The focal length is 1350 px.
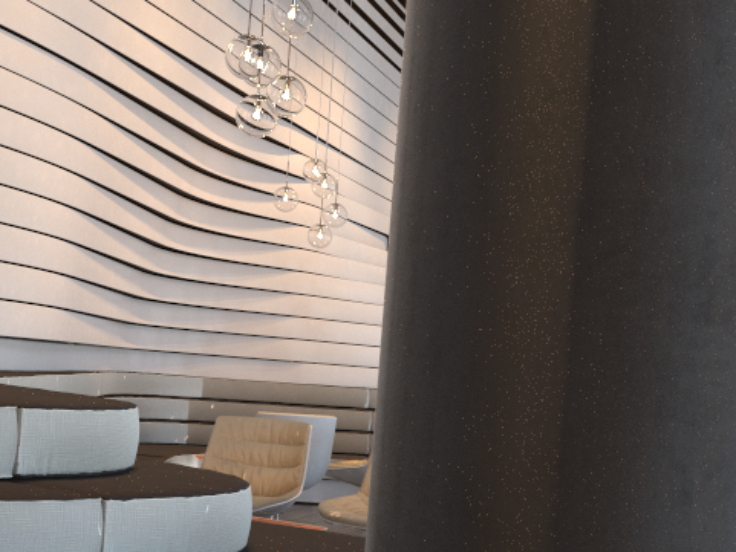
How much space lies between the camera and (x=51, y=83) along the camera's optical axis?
6943 millimetres

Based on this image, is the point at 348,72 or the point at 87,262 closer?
the point at 87,262

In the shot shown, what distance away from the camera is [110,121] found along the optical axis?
780 cm

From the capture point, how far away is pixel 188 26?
849 centimetres

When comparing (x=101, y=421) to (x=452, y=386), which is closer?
(x=452, y=386)

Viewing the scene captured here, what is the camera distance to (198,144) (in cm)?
925

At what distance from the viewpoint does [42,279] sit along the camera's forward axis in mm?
6936

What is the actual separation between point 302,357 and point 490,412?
9886mm

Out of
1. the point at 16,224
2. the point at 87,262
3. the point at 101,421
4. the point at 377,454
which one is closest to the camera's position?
the point at 377,454

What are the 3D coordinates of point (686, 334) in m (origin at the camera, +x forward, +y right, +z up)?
(0.95, 0.22, -0.04)

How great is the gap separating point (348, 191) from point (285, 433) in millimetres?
5059

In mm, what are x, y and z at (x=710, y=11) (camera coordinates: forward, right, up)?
(963, 239, 182)

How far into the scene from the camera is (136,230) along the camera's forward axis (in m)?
8.61

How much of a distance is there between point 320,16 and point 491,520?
10.2 m

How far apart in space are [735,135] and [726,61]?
51mm

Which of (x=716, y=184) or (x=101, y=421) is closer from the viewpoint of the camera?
(x=716, y=184)

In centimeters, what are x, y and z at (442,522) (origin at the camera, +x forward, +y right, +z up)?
(99, 6, -18)

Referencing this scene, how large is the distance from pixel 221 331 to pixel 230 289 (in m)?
0.33

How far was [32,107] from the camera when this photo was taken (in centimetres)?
675

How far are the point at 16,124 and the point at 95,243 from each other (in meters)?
1.34

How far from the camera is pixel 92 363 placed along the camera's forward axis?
29.5ft

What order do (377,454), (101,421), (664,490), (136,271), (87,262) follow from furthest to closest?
1. (136,271)
2. (87,262)
3. (101,421)
4. (377,454)
5. (664,490)

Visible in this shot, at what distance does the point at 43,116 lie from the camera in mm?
6859
